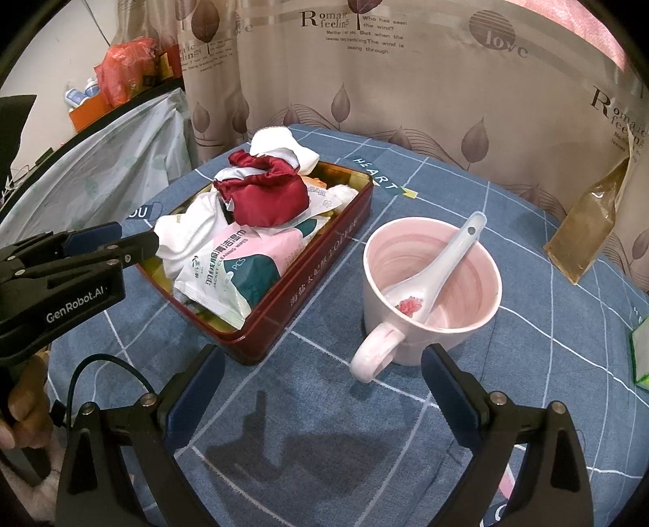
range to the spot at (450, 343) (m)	0.129
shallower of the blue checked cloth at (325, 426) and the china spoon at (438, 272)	blue checked cloth
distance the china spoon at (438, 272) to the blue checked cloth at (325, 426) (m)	0.141
